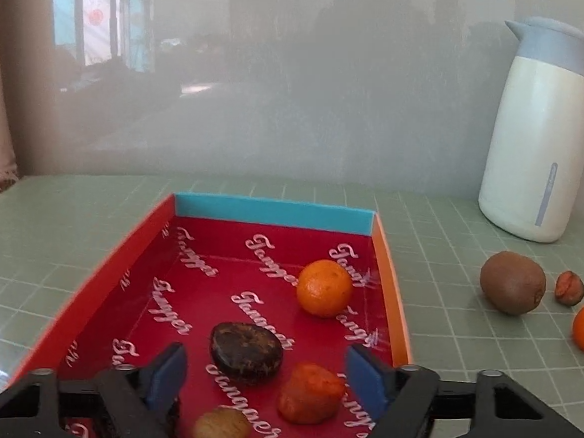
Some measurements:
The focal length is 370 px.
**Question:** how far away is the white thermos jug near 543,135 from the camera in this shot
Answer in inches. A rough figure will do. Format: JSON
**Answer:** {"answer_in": 12}

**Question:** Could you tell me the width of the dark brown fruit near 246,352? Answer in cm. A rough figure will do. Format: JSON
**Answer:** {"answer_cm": 4}

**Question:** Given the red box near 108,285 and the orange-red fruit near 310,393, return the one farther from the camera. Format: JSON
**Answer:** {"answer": "red box"}

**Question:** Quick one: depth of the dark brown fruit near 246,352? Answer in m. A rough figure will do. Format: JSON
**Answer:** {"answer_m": 0.19}

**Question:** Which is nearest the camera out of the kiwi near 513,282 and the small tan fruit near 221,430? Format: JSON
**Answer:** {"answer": "small tan fruit"}

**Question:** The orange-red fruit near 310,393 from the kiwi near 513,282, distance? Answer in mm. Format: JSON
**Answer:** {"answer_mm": 182}

